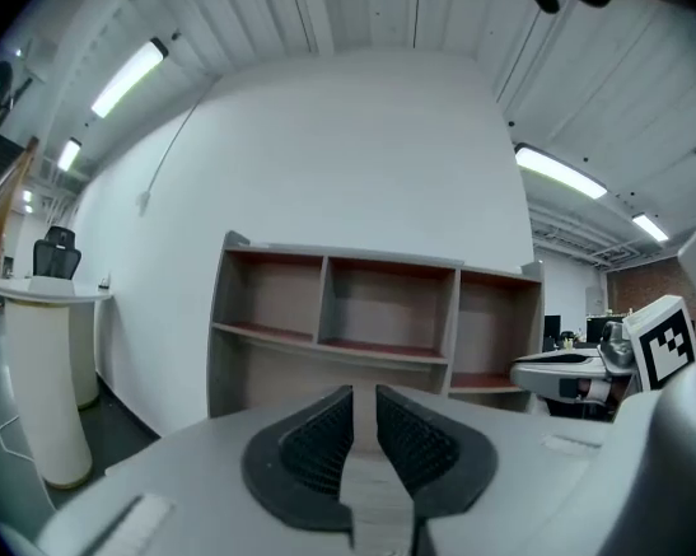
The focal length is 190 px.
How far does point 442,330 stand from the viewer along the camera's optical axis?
1.426 feet

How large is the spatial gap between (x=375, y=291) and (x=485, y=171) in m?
0.617

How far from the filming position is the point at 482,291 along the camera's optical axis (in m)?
0.489

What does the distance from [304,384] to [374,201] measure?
24.33 inches

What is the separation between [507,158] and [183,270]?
1.420 meters

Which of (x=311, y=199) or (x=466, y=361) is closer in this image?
(x=466, y=361)

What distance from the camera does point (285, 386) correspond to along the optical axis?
52.9cm

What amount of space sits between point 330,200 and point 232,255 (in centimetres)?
35.8

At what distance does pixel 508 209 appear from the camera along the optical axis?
0.530m

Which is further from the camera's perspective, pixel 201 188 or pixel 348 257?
pixel 201 188

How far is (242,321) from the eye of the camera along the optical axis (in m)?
0.576

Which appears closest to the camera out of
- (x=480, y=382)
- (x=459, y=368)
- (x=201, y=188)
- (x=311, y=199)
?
(x=480, y=382)

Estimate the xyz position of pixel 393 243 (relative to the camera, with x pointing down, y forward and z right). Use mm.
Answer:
(-106, 570, 138)

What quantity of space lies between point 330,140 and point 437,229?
1.812 feet

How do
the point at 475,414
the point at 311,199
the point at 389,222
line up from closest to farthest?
1. the point at 475,414
2. the point at 389,222
3. the point at 311,199

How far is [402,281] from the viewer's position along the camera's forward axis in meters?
0.536

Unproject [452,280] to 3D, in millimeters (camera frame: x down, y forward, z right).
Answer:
(4, 411, 243)

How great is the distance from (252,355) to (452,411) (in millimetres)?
641

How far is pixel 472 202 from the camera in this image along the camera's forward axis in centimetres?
55.4

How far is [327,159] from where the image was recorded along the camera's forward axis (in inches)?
26.50

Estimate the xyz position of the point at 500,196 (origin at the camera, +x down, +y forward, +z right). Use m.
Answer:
(-0.301, 0.543, 0.536)

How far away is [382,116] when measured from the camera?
2.245 feet

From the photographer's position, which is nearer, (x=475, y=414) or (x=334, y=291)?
(x=475, y=414)
